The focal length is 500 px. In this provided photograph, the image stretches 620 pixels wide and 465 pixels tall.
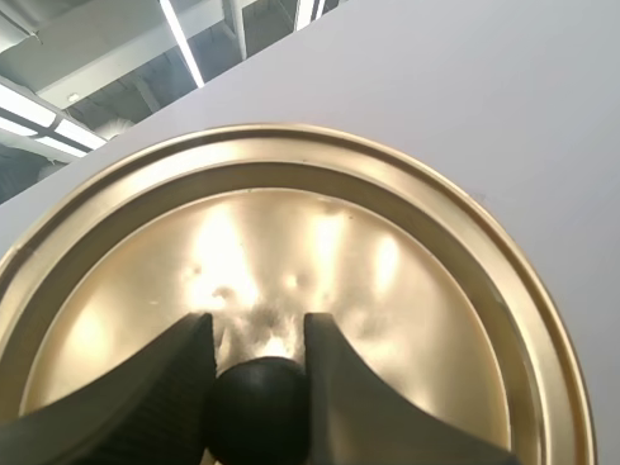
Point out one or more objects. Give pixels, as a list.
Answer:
- lid [279, 214]

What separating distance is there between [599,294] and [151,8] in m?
1.875

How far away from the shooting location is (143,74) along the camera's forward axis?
2156mm

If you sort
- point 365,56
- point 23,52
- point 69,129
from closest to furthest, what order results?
1. point 365,56
2. point 69,129
3. point 23,52

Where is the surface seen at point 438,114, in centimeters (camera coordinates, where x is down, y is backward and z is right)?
(-6.9, -28.6, 7.5)

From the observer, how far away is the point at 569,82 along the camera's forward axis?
0.291 metres

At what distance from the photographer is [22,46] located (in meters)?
1.596

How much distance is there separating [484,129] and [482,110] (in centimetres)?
1.3

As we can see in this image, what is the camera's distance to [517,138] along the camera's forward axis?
0.278 meters

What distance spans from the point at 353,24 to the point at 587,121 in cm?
15.3

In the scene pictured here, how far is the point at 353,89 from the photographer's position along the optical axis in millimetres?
292

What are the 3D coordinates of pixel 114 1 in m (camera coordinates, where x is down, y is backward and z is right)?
(-0.785, -1.635, -0.664)

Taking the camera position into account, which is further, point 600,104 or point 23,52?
point 23,52

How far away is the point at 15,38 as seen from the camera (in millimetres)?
1538

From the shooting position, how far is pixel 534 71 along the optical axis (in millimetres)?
295

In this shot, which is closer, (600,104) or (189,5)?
(600,104)

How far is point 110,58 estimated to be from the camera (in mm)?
1896
